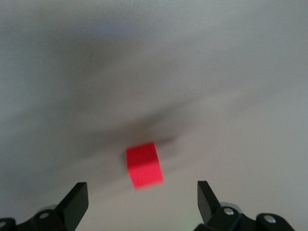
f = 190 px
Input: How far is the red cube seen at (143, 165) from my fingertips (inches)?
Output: 1.6 inches.
